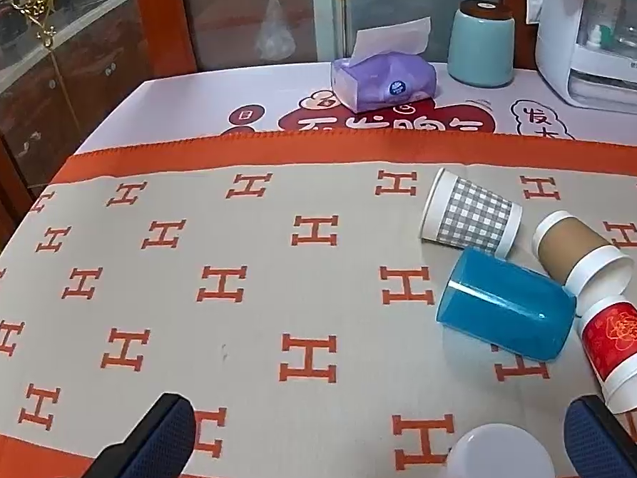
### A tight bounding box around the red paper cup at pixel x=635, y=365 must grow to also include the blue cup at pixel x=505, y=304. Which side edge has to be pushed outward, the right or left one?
left

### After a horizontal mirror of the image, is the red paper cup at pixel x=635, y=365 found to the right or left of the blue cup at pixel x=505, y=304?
left

